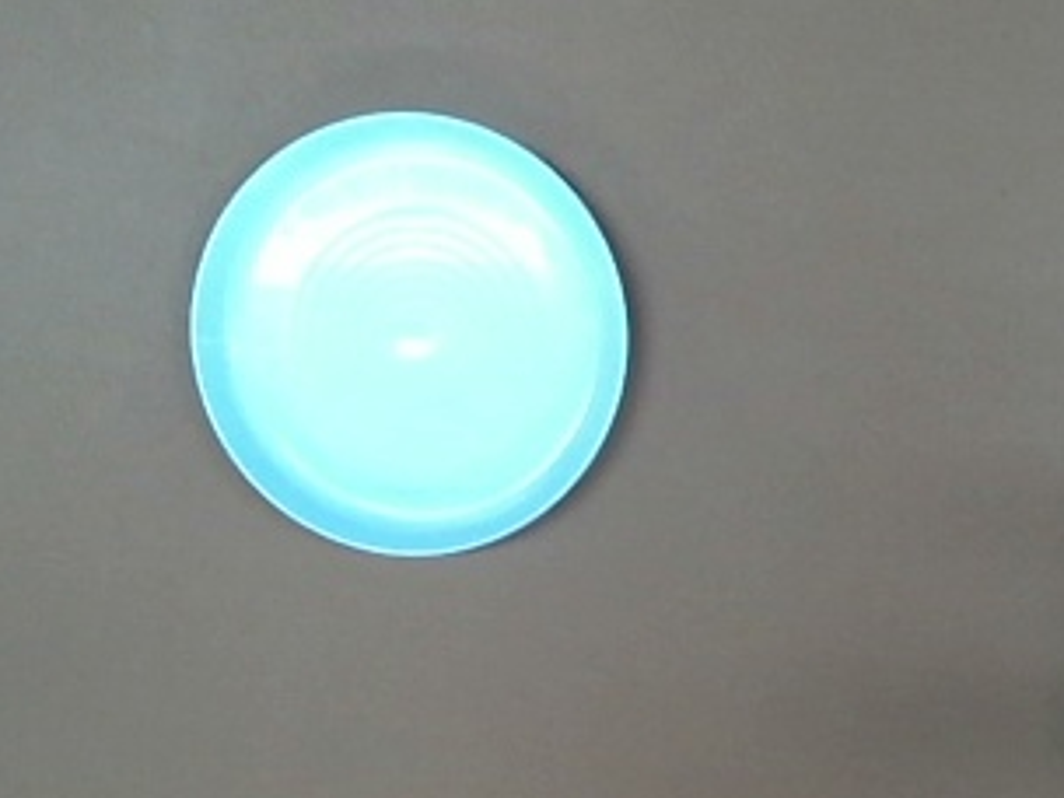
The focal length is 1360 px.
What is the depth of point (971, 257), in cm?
58.2
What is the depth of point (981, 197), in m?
0.578
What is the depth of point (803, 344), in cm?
58.8
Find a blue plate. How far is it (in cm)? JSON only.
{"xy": [407, 330], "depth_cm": 58.0}
